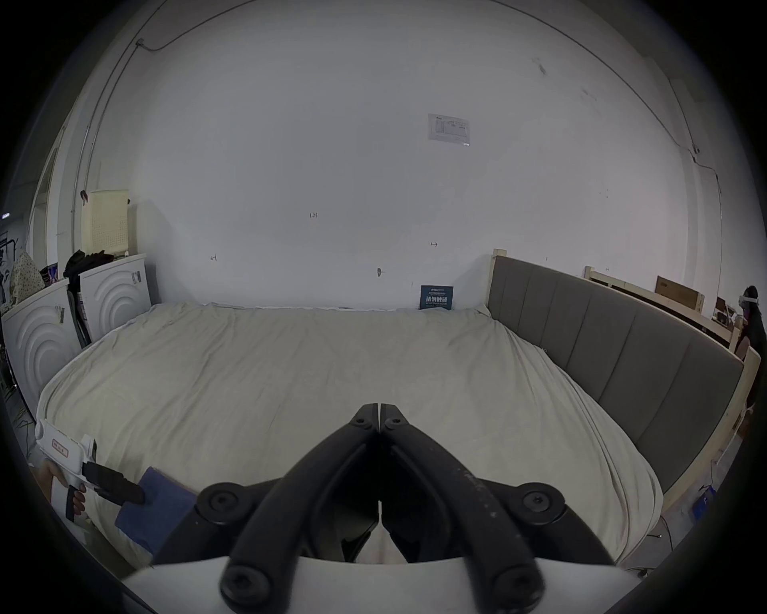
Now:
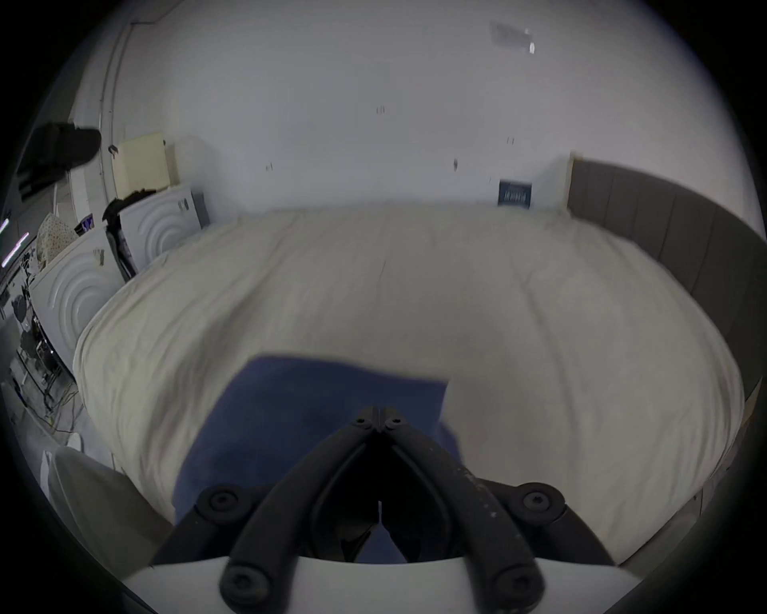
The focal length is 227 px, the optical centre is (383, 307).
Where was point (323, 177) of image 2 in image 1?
[259, 277]
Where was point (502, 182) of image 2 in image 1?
[424, 286]
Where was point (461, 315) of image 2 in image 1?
hidden
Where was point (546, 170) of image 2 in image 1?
[468, 270]
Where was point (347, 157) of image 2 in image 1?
[281, 262]
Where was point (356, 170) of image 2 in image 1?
[288, 275]
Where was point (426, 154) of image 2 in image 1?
[351, 263]
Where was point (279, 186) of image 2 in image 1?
[221, 279]
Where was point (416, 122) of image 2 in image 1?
[344, 231]
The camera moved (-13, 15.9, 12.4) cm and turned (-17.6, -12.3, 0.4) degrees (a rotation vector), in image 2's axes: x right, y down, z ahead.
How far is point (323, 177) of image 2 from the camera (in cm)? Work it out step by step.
In image 1: (259, 277)
Lens distortion: too large to triangulate
Estimated depth ≈ 101.9 cm
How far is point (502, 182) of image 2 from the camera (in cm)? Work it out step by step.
In image 1: (424, 286)
Lens distortion: too large to triangulate
Estimated depth ≈ 89.9 cm
